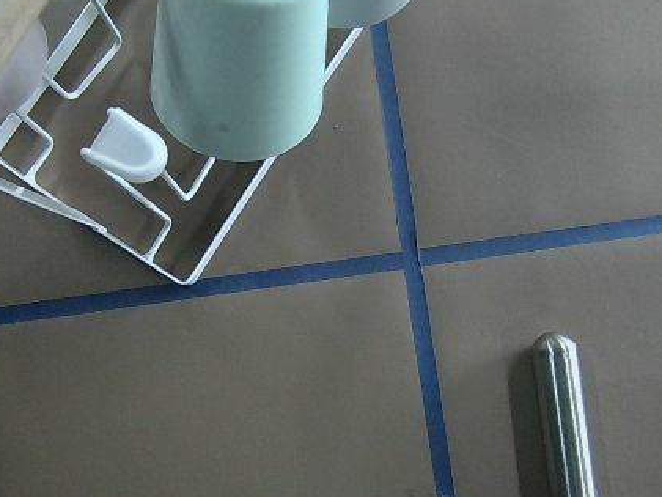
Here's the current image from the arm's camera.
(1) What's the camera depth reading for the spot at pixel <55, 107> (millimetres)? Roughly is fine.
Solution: 404 millimeters
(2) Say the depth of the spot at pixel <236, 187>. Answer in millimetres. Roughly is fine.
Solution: 402 millimeters
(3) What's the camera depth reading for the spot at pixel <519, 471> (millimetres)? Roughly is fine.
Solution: 389 millimeters
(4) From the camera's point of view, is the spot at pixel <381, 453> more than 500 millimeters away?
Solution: No
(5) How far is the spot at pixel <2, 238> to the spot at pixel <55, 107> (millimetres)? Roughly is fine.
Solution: 77 millimeters
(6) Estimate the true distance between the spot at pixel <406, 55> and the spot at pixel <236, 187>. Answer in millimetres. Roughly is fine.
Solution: 119 millimeters
